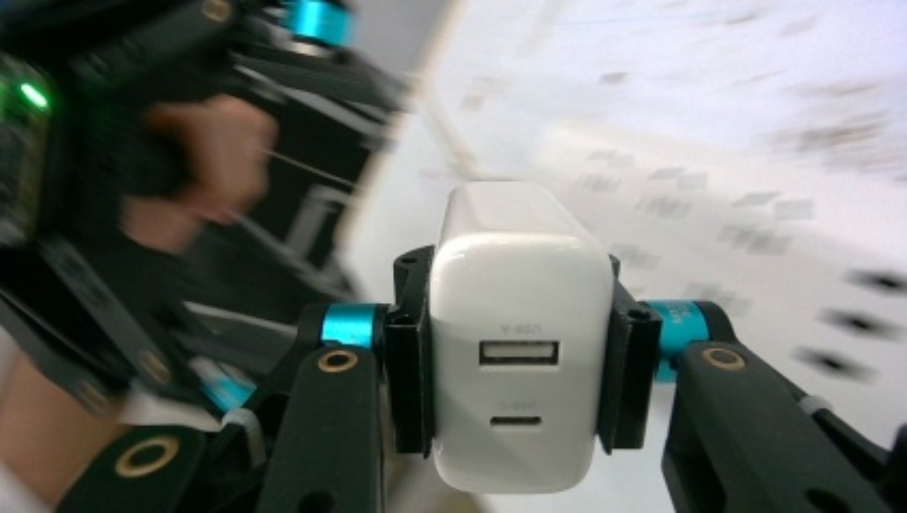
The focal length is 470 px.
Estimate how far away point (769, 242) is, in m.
0.16
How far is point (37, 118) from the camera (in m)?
0.12
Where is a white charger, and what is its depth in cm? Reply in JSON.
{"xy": [520, 285], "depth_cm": 7.7}
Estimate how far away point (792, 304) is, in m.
0.15
